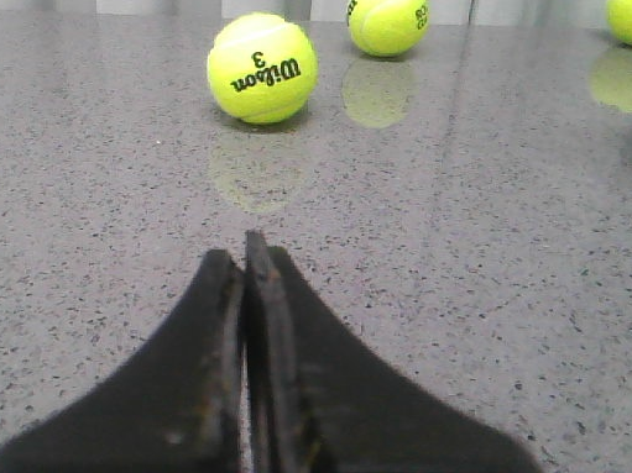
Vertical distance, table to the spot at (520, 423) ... 0.0in
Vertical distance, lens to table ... 6.1in
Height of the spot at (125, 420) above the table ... 4.0in
